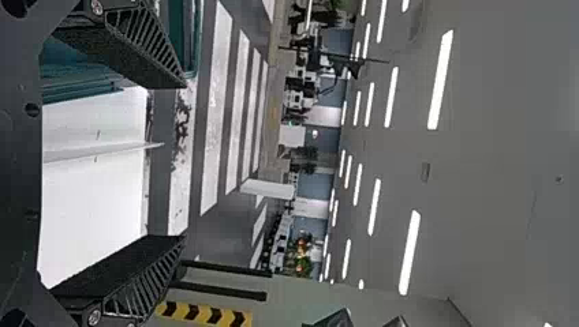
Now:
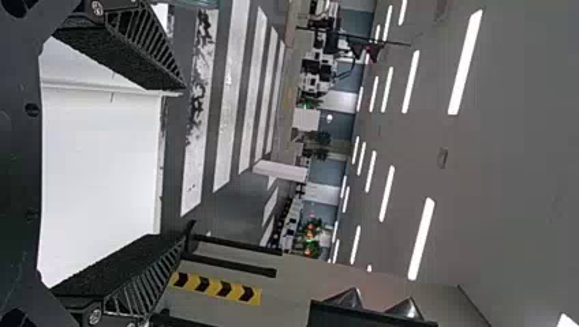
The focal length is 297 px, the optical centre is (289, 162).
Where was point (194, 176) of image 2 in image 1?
[181, 200]
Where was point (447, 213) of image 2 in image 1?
[433, 222]
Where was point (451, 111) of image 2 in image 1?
[430, 125]
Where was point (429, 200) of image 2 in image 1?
[415, 213]
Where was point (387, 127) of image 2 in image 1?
[371, 141]
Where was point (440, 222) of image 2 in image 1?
[426, 235]
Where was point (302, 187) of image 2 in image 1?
[291, 203]
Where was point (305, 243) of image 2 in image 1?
[296, 259]
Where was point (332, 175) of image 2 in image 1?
[320, 188]
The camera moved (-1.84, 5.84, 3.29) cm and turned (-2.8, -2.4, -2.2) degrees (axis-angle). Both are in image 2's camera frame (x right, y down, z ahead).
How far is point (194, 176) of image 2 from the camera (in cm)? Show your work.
Same point in image 1: (181, 200)
Lens distortion: small
Corrected for the turn = (181, 200) rotated by (2.8, 2.4, 2.2) degrees = (194, 181)
Parallax in y = 181 − 176 = 5 px, too small to triangulate
Estimated depth ≈ 266.7 cm
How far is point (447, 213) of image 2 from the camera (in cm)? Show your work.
Same point in image 1: (433, 222)
Lens distortion: small
Corrected for the turn = (433, 222) rotated by (2.8, 2.4, 2.2) degrees = (445, 214)
Parallax in x = 445 − 447 = -2 px, too small to triangulate
Estimated depth ≈ 349.0 cm
